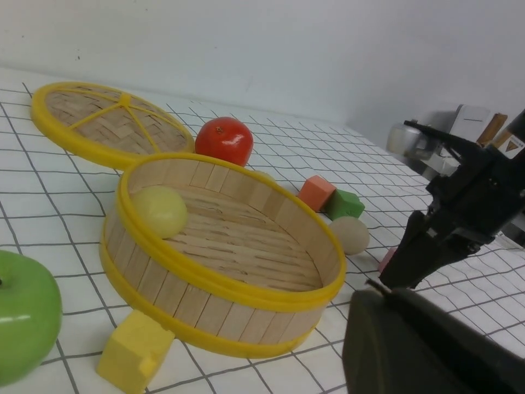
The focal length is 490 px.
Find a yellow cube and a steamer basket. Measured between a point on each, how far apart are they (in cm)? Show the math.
Yellow cube: pixel (140, 341), depth ≈ 32.3 cm
Steamer basket: pixel (234, 282), depth ≈ 35.9 cm
Offset in the image plane ≈ 7.3 cm
Depth offset = 35.9 - 32.3 = 3.6 cm
Distance = √(offset in the image plane² + depth offset²) = √(7.3² + 3.6²) = 8.1 cm
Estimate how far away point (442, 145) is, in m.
0.428
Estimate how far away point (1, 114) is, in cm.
57.9
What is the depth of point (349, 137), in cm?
110.3
